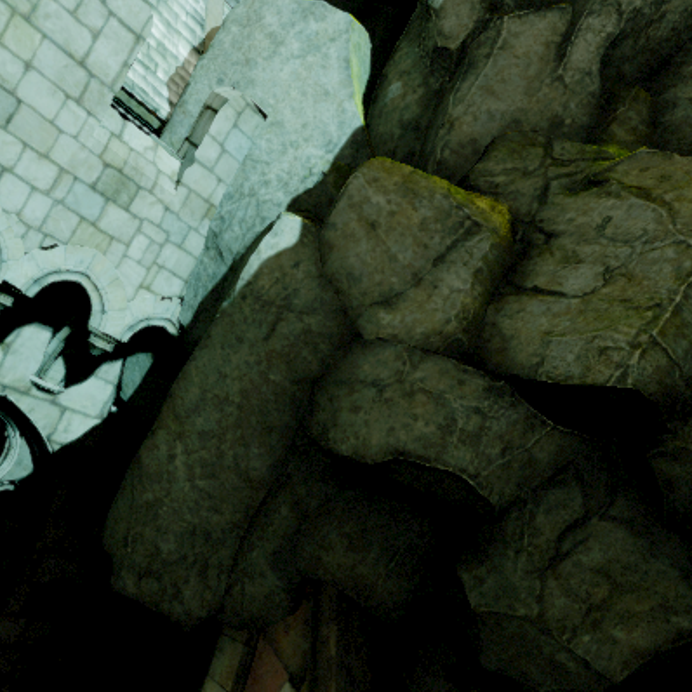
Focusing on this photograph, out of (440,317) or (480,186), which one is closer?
(440,317)

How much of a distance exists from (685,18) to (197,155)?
5877mm

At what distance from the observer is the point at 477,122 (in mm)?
6969

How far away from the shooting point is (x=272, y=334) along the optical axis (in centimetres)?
614

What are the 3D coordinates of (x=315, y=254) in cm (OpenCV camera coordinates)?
(-38, -102, 634)

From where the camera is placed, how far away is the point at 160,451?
6.44m

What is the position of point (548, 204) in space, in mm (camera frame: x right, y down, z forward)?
(2106, -1494, 6316)

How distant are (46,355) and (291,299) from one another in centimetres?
342

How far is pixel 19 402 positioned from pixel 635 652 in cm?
715

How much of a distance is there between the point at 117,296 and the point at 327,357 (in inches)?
103

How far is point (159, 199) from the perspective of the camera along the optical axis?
6.39 m

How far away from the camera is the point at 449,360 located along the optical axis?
17.9ft

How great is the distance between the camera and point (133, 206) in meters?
6.21

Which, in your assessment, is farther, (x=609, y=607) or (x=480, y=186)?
(x=480, y=186)

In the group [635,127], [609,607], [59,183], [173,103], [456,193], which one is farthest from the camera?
[173,103]

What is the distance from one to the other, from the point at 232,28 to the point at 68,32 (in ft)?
8.55

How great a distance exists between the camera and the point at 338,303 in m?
6.26

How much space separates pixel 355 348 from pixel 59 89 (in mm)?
3990

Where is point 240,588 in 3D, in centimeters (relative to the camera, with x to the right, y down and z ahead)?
(-121, 276, 609)

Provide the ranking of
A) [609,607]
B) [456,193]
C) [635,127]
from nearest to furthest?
[609,607]
[456,193]
[635,127]

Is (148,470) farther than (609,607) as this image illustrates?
Yes

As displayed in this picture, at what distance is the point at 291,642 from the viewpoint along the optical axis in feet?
19.5

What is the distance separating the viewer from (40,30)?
5.16m
